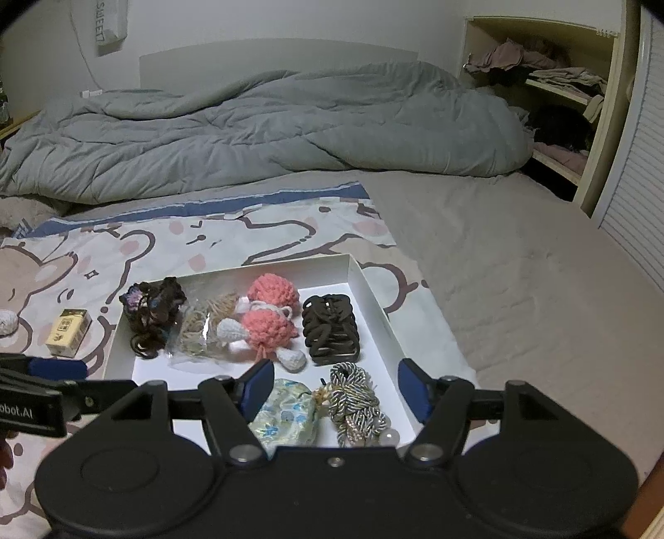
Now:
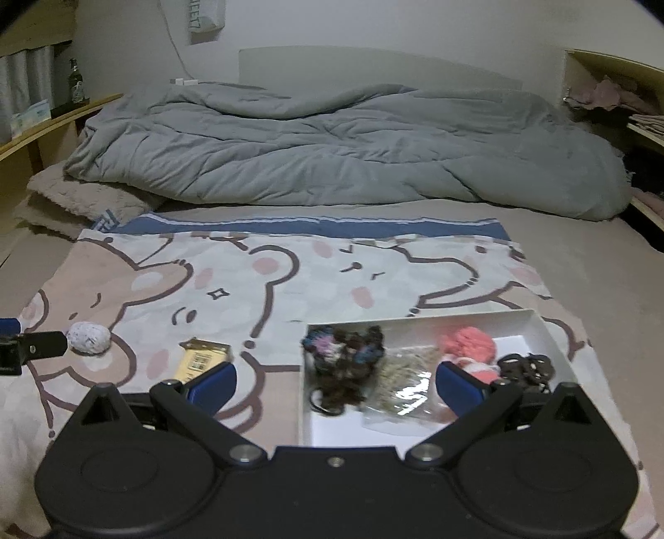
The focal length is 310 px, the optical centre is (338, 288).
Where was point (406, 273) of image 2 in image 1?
[242, 238]
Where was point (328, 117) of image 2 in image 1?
[212, 110]
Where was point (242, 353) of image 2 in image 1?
[98, 317]
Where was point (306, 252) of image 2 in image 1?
[162, 231]
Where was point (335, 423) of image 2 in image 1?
[149, 365]
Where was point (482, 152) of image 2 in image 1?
[352, 122]
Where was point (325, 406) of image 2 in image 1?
[143, 351]
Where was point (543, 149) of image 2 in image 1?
[426, 113]
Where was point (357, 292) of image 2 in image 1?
[194, 259]
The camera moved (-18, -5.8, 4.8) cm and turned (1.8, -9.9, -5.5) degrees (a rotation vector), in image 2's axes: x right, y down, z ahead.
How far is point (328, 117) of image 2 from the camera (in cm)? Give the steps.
Match in image 1: (212, 110)
Lens distortion: too large to triangulate
Depth ≈ 87.6 cm
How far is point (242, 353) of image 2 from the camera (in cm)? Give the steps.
Match in image 1: (98, 317)
Lens distortion: too large to triangulate
Depth ≈ 37.3 cm
